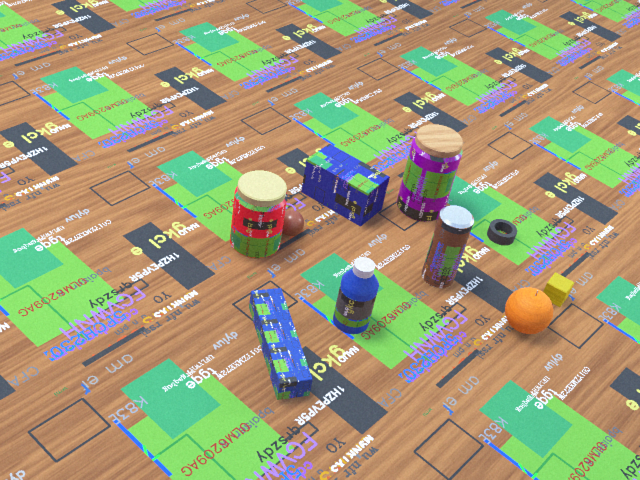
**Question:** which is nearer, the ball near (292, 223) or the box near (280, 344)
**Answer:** the box

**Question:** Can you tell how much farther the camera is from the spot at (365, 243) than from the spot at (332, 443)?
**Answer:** about 0.31 meters

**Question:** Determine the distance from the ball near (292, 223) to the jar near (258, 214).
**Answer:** about 0.10 meters

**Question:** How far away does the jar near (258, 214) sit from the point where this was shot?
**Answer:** about 1.30 meters

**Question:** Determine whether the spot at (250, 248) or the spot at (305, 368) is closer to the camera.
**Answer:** the spot at (305, 368)

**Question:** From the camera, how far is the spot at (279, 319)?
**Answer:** about 1.22 meters

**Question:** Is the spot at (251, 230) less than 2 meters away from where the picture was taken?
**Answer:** yep

